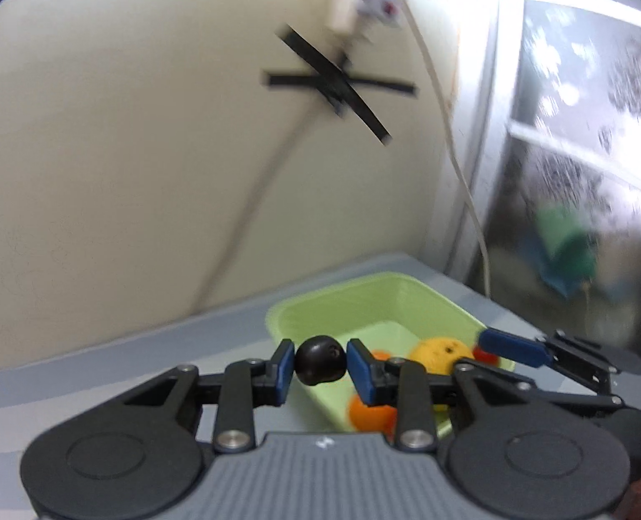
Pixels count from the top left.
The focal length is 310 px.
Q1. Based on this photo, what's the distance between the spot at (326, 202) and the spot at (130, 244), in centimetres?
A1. 24.6

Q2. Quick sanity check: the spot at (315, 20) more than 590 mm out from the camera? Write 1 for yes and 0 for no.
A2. 0

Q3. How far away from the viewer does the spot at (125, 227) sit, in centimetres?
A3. 26.3

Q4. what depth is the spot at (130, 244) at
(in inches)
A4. 10.7

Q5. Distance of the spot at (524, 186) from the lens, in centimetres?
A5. 44.5

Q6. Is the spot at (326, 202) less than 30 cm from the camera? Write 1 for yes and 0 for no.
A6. 0

